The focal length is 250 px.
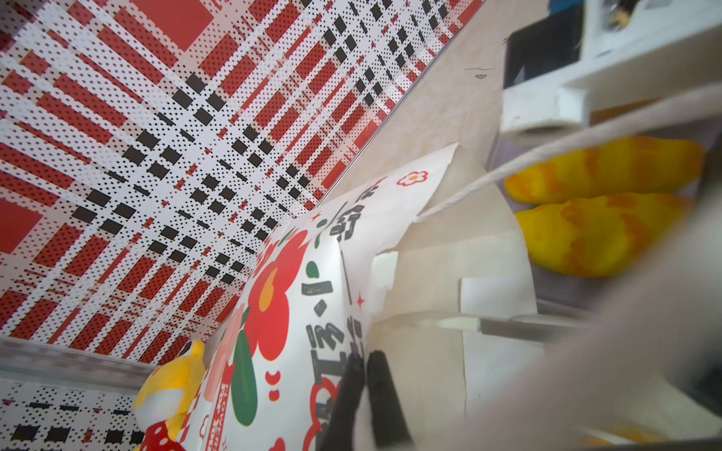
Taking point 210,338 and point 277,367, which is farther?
point 210,338

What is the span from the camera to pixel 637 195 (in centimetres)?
17.8

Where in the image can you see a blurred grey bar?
(586, 363)

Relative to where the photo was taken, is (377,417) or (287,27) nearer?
(377,417)

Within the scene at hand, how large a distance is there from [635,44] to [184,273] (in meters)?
0.61

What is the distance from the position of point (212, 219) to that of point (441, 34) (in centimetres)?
63.2

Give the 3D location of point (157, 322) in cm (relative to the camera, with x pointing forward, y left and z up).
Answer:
(48.7, 40.4, -17.8)

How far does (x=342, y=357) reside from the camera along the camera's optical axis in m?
0.10

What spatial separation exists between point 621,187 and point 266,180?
0.51 metres

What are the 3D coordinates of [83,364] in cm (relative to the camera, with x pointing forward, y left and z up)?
(42.3, 47.6, -22.1)

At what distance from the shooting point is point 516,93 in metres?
0.12

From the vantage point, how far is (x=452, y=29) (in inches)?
23.43

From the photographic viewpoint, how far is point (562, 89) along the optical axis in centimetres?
10.1

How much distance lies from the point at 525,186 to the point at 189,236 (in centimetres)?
53.3

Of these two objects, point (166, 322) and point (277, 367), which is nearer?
point (277, 367)

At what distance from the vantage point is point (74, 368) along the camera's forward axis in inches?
16.28

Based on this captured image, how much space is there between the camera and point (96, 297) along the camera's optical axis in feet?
1.39

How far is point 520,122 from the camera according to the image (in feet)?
0.37
